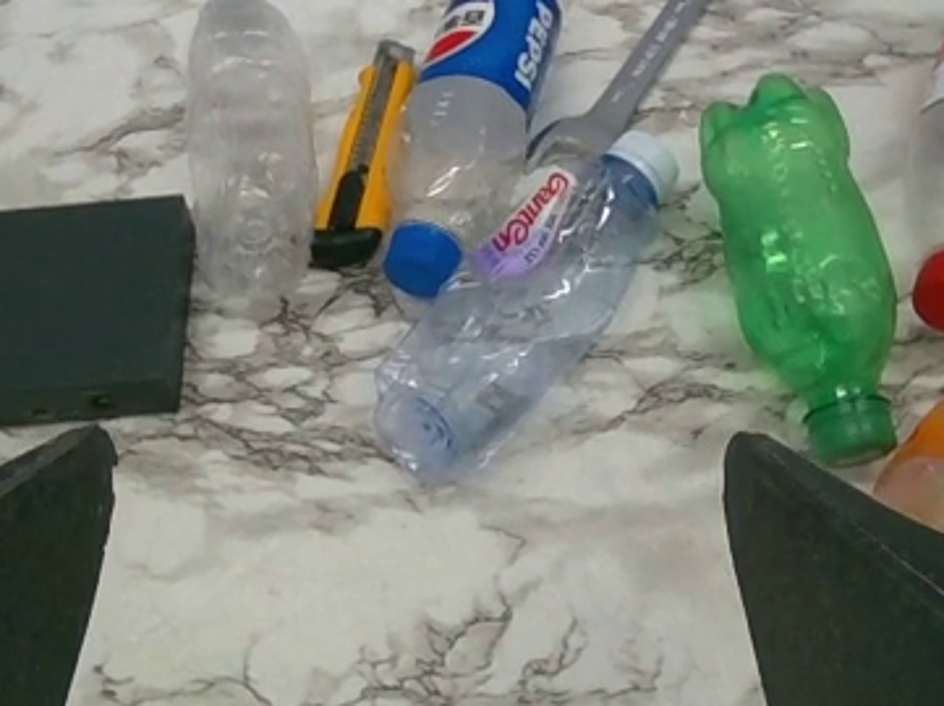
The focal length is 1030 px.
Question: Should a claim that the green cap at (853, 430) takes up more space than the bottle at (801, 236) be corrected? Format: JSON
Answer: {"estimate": "yes"}

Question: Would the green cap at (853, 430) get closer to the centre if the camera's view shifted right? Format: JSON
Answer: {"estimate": "yes"}

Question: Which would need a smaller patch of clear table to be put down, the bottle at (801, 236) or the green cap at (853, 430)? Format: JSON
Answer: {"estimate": "the green cap"}

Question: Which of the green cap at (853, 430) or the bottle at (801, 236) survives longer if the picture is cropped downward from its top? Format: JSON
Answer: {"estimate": "the green cap"}

